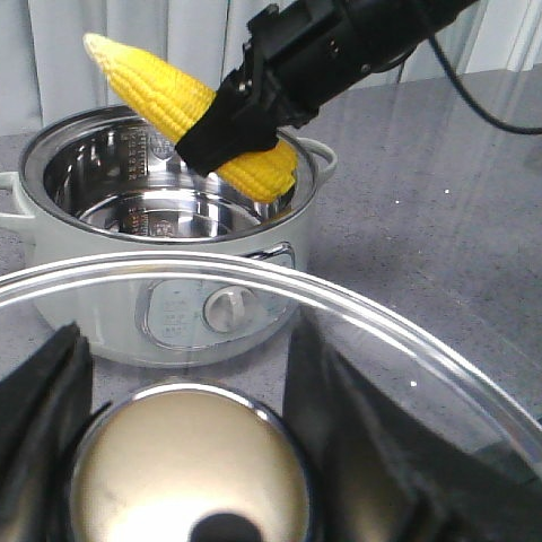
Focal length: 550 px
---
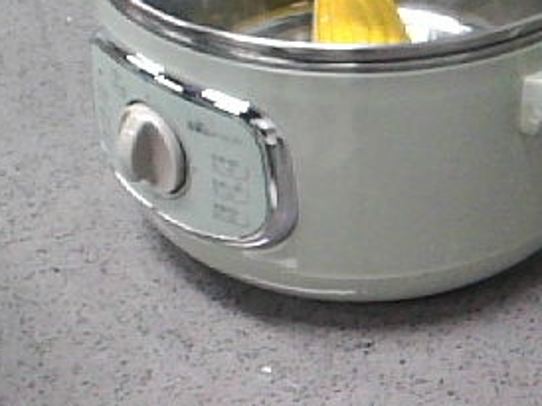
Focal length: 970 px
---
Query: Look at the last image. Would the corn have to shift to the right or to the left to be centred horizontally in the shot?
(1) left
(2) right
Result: 1
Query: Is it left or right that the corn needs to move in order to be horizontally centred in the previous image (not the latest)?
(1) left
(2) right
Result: 2
